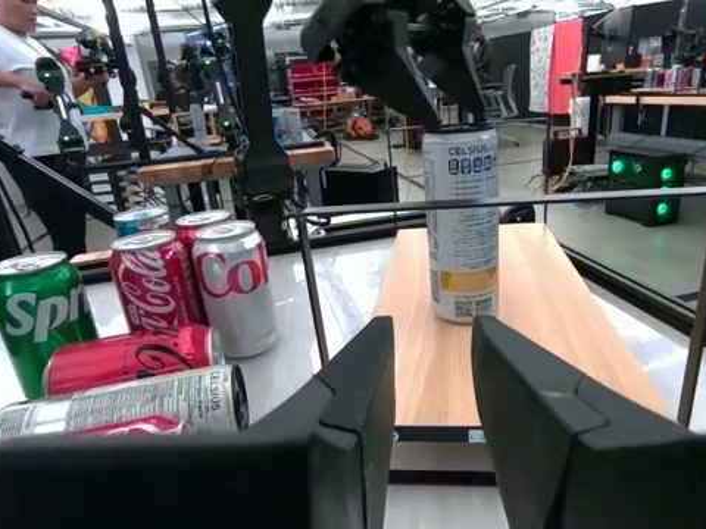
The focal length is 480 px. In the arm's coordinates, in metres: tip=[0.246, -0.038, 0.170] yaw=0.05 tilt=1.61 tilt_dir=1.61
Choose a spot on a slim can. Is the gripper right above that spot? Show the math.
Slim can: pixel (38, 303)
Where the gripper would land: below the picture
Error right in the picture: about -0.298 m
Error up in the picture: about 0.256 m
Picture right, in the arm's axes = (cos(yaw), sin(yaw)) = (cos(0.05), sin(0.05)) = (0.999, 0.050)
Picture up, in the arm's axes = (-sin(yaw), cos(yaw)) = (-0.050, 0.999)
Move = error right * picture right + error up * picture up = -0.298 * (0.999, 0.050) + 0.256 * (-0.050, 0.999) = (-0.311, 0.241) m
Target = tip + move = (0.246, -0.038) + (-0.311, 0.241) = (-0.065, 0.203) m
Distance to move = sqrt((-0.311)^2 + 0.241^2) = 0.393 m
Lined up (within 0.02 m)? 0.393 >= 0.02, so no
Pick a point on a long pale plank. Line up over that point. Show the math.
Long pale plank: pixel (552, 309)
Where the gripper would land: below the picture
Error right in the picture: about 0.116 m
Error up in the picture: about 0.261 m
Picture right, in the arm's axes = (cos(yaw), sin(yaw)) = (cos(0.05), sin(0.05)) = (0.999, 0.050)
Picture up, in the arm's axes = (-sin(yaw), cos(yaw)) = (-0.050, 0.999)
Move = error right * picture right + error up * picture up = 0.116 * (0.999, 0.050) + 0.261 * (-0.050, 0.999) = (0.103, 0.267) m
Target = tip + move = (0.246, -0.038) + (0.103, 0.267) = (0.349, 0.229) m
Distance to move = sqrt(0.103^2 + 0.267^2) = 0.286 m
Lined up before the move (within 0.02 m)? 0.286 >= 0.02, so no
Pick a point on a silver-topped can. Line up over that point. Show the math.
Silver-topped can: pixel (231, 259)
Where the gripper would land: below the picture
Error right in the picture: about -0.155 m
Error up in the picture: about 0.311 m
Picture right, in the arm's axes = (cos(yaw), sin(yaw)) = (cos(0.05), sin(0.05)) = (0.999, 0.050)
Picture up, in the arm's axes = (-sin(yaw), cos(yaw)) = (-0.050, 0.999)
Move = error right * picture right + error up * picture up = -0.155 * (0.999, 0.050) + 0.311 * (-0.050, 0.999) = (-0.170, 0.303) m
Target = tip + move = (0.246, -0.038) + (-0.170, 0.303) = (0.076, 0.265) m
Distance to move = sqrt((-0.170)^2 + 0.303^2) = 0.347 m
Lined up before the move (within 0.02 m)? 0.347 >= 0.02, so no
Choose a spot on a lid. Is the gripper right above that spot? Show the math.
Lid: pixel (22, 265)
Where the gripper would land: below the picture
Error right in the picture: about -0.319 m
Error up in the picture: about 0.277 m
Picture right, in the arm's axes = (cos(yaw), sin(yaw)) = (cos(0.05), sin(0.05)) = (0.999, 0.050)
Picture up, in the arm's axes = (-sin(yaw), cos(yaw)) = (-0.050, 0.999)
Move = error right * picture right + error up * picture up = -0.319 * (0.999, 0.050) + 0.277 * (-0.050, 0.999) = (-0.333, 0.261) m
Target = tip + move = (0.246, -0.038) + (-0.333, 0.261) = (-0.087, 0.223) m
Distance to move = sqrt((-0.333)^2 + 0.261^2) = 0.423 m
Lined up (within 0.02 m)? 0.423 >= 0.02, so no
